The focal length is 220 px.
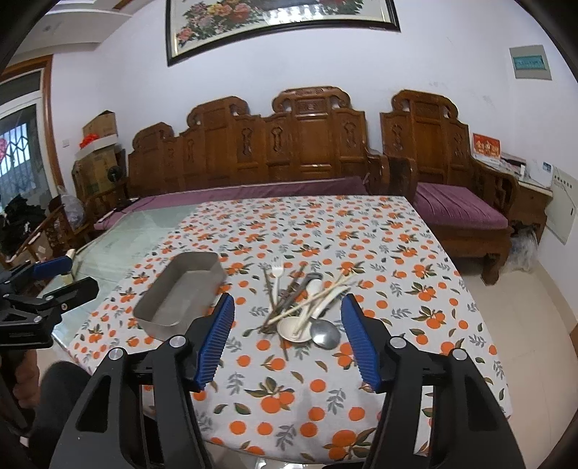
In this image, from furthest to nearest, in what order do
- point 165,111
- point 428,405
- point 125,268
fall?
point 165,111 → point 125,268 → point 428,405

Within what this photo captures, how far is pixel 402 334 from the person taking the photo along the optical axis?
0.983 feet

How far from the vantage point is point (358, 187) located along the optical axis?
3.955 ft

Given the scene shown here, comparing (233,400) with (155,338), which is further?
(155,338)

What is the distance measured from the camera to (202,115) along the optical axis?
141.7 cm

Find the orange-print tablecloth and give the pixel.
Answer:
(397, 260)

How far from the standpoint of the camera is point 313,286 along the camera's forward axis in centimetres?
40.7

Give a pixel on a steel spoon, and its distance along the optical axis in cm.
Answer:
(325,333), 31.5 cm

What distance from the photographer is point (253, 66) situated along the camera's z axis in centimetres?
120.0

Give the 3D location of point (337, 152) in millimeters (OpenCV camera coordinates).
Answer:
(327, -593, 1339)

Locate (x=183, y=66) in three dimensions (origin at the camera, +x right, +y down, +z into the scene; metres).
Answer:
(-0.848, -1.442, 1.234)

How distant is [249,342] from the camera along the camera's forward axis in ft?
1.07

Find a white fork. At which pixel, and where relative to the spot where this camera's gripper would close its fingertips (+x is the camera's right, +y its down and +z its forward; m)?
(277, 276), offset (-0.021, 0.032, 0.329)

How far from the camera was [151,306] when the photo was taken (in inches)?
14.93

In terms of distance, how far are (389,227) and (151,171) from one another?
1.96 metres

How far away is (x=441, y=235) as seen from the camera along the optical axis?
0.83m

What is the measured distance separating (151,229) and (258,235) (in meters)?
0.49

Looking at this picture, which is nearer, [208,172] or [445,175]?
[445,175]

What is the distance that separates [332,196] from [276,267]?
451 millimetres

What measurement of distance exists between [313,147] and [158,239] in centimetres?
110.7
